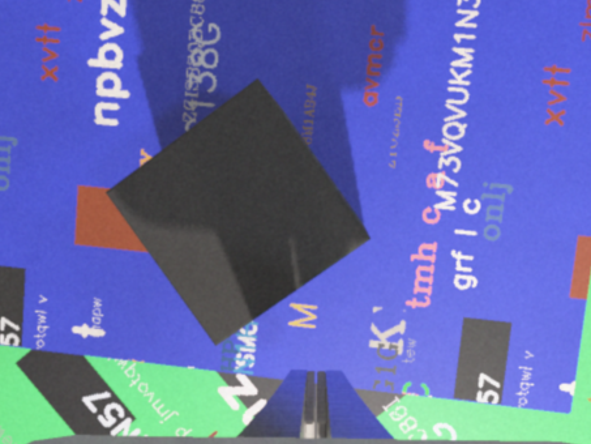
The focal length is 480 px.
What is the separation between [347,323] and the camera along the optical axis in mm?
182

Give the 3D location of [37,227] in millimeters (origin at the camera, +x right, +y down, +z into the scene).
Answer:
(-100, 2, 193)

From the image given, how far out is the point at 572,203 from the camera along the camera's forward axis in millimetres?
170

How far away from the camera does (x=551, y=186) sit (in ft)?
0.560

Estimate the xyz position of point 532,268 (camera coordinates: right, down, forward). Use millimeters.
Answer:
(87, 17, 173)

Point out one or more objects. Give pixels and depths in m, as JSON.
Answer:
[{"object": "book", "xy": [381, 94], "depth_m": 0.175}, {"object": "cube", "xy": [238, 213], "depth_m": 0.131}]

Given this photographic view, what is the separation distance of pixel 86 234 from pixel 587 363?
0.216 metres

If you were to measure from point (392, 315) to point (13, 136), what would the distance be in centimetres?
16.0

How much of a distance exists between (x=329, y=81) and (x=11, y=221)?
134mm

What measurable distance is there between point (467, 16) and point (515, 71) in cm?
2.6

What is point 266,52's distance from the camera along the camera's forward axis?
179 millimetres

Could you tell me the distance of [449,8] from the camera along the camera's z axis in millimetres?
171

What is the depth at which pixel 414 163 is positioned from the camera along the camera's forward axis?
176 mm

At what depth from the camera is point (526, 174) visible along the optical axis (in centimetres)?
17.1

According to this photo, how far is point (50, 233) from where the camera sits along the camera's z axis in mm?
193
